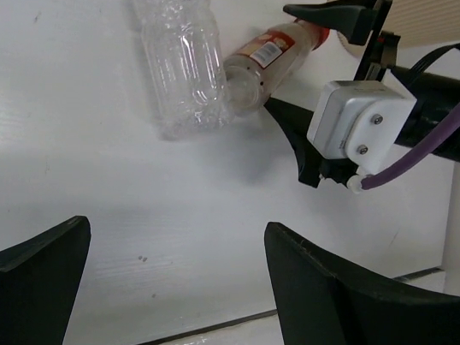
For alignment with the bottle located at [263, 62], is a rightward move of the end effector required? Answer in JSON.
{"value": true}
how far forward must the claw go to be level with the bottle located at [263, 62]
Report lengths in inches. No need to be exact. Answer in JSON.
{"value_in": 8}
